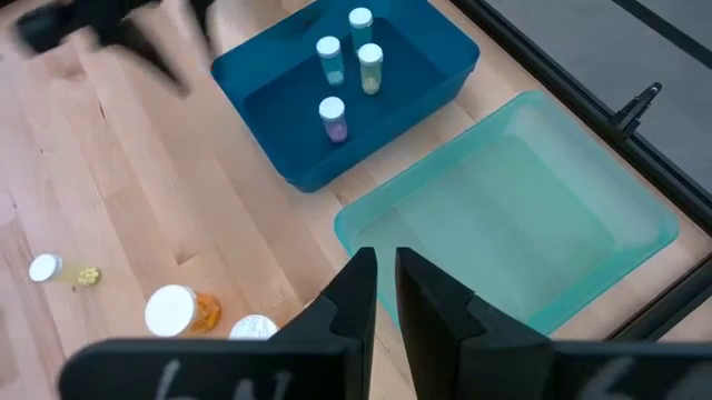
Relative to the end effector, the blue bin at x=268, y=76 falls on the left.
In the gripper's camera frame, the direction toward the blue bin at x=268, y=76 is up.
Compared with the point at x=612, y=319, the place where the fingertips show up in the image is higher.
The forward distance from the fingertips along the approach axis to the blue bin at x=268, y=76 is 39.2 cm.
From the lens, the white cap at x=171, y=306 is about 31.0 cm away.
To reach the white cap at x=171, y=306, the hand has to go left.
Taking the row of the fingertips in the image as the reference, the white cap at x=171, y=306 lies below it.
